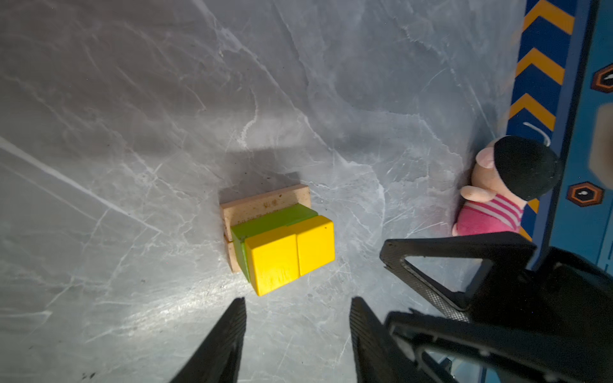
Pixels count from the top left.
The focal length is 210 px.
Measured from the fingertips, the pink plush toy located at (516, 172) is 0.40 m away.
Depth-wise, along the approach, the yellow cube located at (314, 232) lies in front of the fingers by 0.06 m.
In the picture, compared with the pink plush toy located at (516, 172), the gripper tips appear lower.
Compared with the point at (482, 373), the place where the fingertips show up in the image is higher.
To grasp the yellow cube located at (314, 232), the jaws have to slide right.
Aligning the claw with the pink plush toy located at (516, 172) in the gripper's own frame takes 0.33 m to the right and 0.04 m down.
